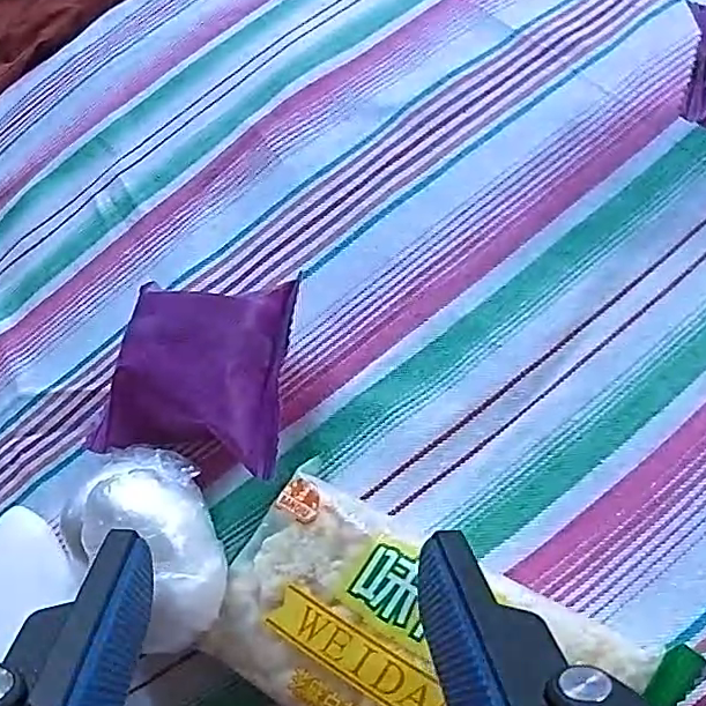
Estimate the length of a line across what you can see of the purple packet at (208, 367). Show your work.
Real size ≈ 4.6 cm
Edges: (119, 353), (277, 379)
Size in pixels = √((277 - 119)² + (379 - 353)²) = 160 px
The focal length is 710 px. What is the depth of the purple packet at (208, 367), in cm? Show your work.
Distance = focal length · real size / size in pixels = 710 · 4.6 / 160 = 20.4 cm
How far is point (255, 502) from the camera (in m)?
0.194
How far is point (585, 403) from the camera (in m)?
0.169
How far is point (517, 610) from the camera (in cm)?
9.3
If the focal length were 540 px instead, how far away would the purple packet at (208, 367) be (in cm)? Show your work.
Distance = focal length · real size / size in pixels = 540 · 4.6 / 160 = 15.5 cm
